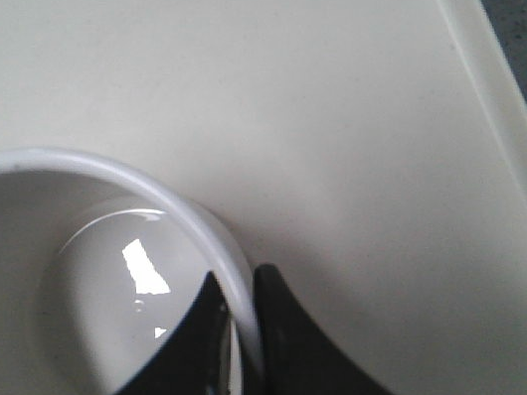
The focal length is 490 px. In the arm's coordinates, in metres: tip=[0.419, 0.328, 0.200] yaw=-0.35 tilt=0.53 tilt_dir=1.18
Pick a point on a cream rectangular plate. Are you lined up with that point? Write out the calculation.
Cream rectangular plate: at (324, 93)
Where the gripper would land: (251, 306)
Offset right in the image ≈ 0.033 m
Offset up in the image ≈ 0.075 m
Image right, in the arm's axes = (cos(yaw), sin(yaw)) = (cos(-0.35), sin(-0.35)) = (0.939, -0.343)
Image up, in the arm's axes = (-sin(yaw), cos(yaw)) = (0.343, 0.939)
Move = offset right × image right + offset up × image up = 0.033 × (0.939, -0.343) + 0.075 × (0.343, 0.939) = (0.057, 0.059) m
Goal = tip + move = (0.419, 0.328) + (0.057, 0.059) = (0.476, 0.387) m
Distance to move = √(0.057² + 0.059²) = 0.082 m
Lined up (within 0.02 m)? 0.082 ≥ 0.02, so no
